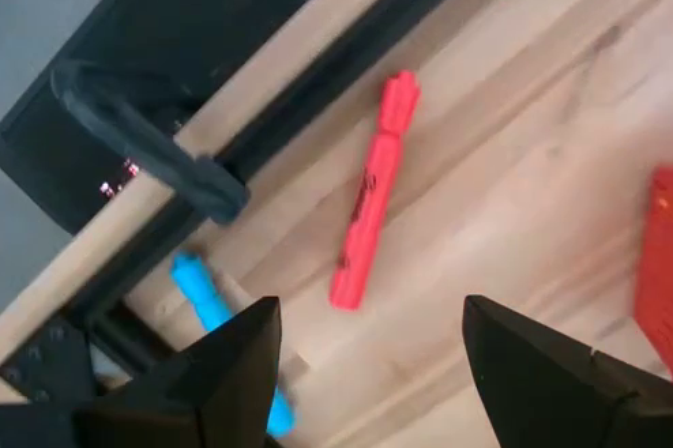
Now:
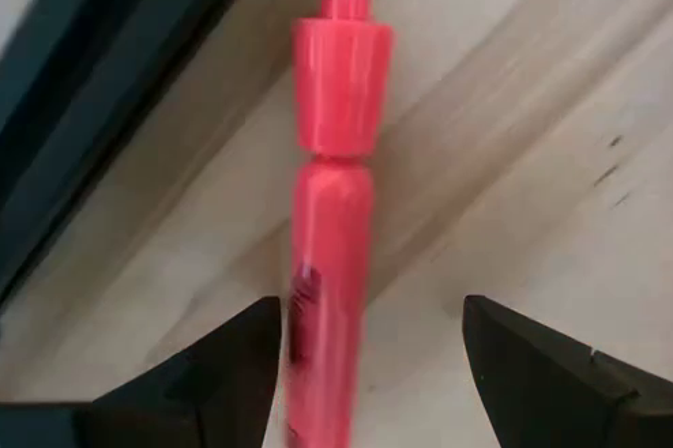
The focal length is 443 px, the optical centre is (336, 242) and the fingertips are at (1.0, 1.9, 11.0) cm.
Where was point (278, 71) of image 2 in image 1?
[372, 105]
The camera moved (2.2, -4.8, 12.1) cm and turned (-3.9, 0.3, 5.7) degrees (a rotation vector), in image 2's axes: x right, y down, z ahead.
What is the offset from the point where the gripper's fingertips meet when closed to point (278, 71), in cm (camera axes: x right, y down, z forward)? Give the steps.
Match in image 1: (372, 105)
Lens distortion: small
With the camera's turn undone = (372, 105) rotated by (3.9, -0.3, -5.7) degrees = (355, 68)
Disparity in x = 355 − 278 = 77 px
Pixels from centre = 355 − 336 = 19 px
Depth = (focal length × move right − pixels from centre × move ahead) ÷ disparity = (443 × 2.2 − 19 × 12.1) ÷ 77 = (974.6 − 229.9) ÷ 77 = 744.7 ÷ 77 = 9.7 cm
Right of the camera = (x − centre x) × depth ÷ focal length = (278 − 336) × 9.7 ÷ 443 = -1.3 cm
Down from the camera = (y − centre y) × depth ÷ focal length = (71 − 242) × 9.7 ÷ 443 = -3.7 cm
From the fingertips = (right, down, depth) − fingertips = (-1.3, -3.7, 9.7) − (1.0, 1.9, 11.0) = (-2.3, -5.6, -1.3) cm
Would closing now pinch that exact spot? no
